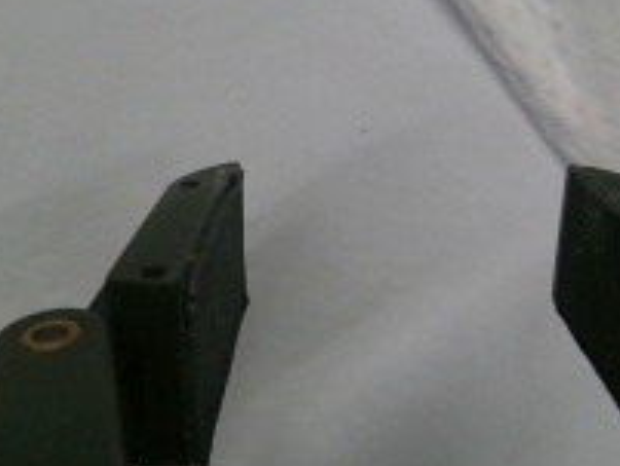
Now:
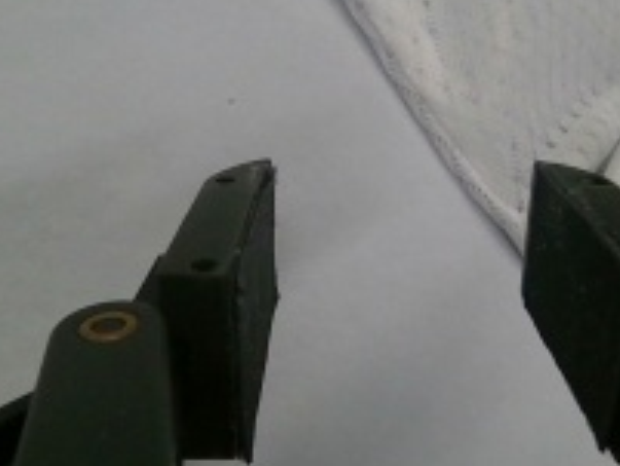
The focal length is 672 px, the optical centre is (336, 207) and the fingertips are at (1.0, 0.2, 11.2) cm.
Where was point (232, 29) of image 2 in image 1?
[363, 62]
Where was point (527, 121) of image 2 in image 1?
out of view
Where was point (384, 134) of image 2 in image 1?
[515, 159]
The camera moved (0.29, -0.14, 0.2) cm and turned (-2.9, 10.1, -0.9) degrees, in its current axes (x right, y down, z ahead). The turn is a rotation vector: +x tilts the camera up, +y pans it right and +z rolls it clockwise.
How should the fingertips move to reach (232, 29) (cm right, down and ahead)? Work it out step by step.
Same point in image 1: (363, 62)
Lens distortion: small
Without the rotation = (363, 62) rotated by (2.9, -10.1, 0.9) degrees = (246, 24)
Disparity in x = 246 - 232 = 14 px
Pixels from centre = 246 - 336 = -90 px
Depth = (focal length * move right - pixels from centre * move ahead) / disparity = (672 * 0.29 - (-90) * 0.2) / 14 = (194.88 - (-18)) / 14 = 212.88 / 14 = 15.2 cm
Right of the camera = (x - centre x) * depth / focal length = (232 - 336) * 15.2 / 672 = -2.4 cm
Down from the camera = (y - centre y) * depth / focal length = (29 - 207) * 15.2 / 672 = -4.0 cm
From the fingertips = (right, down, depth) - fingertips = (-2.4, -4.0, 15.2) - (1.0, 0.2, 11.2) = (-3.4, -4.2, 4.0) cm
Between the fingers? no
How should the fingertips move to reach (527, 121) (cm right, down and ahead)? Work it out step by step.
Same point in image 1: out of view, so can't triangulate
Depth by eye: about 16.7 cm
Right of the camera = (x - centre x) * depth / focal length = (527 - 336) * 16.7 / 672 = 4.7 cm
Down from the camera = (y - centre y) * depth / focal length = (121 - 207) * 16.7 / 672 = -2.1 cm
From the fingertips = (right, down, depth) - fingertips = (4.7, -2.1, 16.7) - (1.0, 0.2, 11.2) = (3.7, -2.3, 5.5) cm
Between the fingers? no
